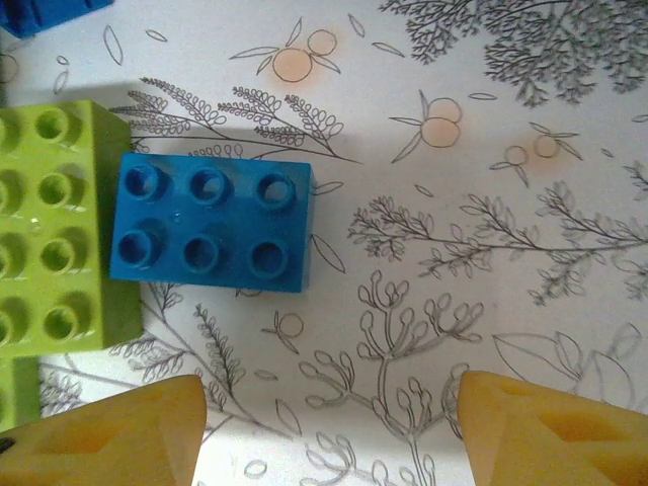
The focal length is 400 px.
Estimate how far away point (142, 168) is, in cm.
9.7
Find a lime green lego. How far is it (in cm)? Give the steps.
Location: (62, 306)
Opposite edges: (55, 105), (71, 351)
Size in the image = √((71 − 55)² + (351 − 105)²) = 247 px
Physical size ≈ 6.1 cm
Distance = focal length × physical size ÷ size in the image = 400 × 6.1 ÷ 247 = 9.9 cm
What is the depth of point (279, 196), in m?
0.10
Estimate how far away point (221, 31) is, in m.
0.12
